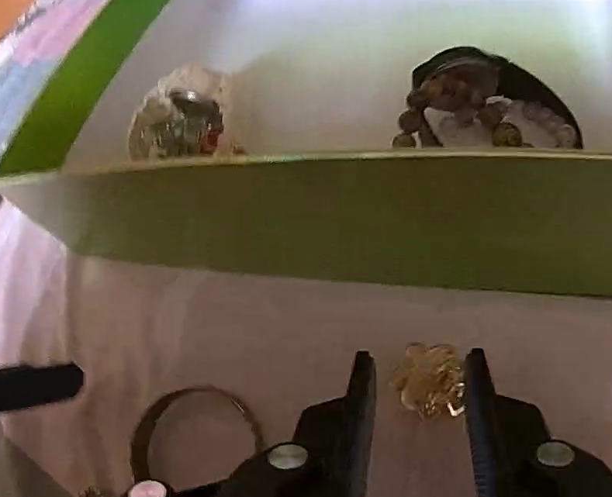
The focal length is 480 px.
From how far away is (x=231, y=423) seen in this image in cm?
16.3

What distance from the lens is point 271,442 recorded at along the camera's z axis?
0.504 feet

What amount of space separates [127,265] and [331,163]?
15.2 centimetres

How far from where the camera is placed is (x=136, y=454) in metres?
0.17

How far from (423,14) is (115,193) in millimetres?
182

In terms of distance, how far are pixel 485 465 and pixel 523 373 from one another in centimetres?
6.6

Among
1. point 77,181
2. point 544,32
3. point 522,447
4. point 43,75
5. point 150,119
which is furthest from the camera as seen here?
point 43,75

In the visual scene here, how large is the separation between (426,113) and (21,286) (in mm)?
252

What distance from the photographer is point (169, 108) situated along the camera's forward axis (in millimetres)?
229

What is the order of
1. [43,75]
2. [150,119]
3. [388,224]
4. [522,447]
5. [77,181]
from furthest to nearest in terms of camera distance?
[43,75], [150,119], [77,181], [388,224], [522,447]

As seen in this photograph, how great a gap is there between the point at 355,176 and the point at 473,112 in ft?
0.24

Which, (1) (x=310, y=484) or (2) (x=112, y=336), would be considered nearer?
(1) (x=310, y=484)

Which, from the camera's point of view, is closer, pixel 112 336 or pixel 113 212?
pixel 113 212

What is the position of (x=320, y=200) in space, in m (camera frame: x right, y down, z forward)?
(0.004, -0.012, 0.122)

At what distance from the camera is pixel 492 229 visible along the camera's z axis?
0.11 m

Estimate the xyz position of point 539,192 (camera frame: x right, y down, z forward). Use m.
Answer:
(0.050, -0.012, 0.094)

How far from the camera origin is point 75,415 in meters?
0.20

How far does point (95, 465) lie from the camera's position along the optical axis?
17.9 cm

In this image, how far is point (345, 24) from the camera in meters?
0.25

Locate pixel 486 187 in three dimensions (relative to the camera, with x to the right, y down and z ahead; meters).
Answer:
(0.039, -0.014, 0.098)

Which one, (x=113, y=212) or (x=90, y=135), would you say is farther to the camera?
(x=90, y=135)

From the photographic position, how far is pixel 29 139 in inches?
8.06

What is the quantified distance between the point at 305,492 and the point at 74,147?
0.22 m
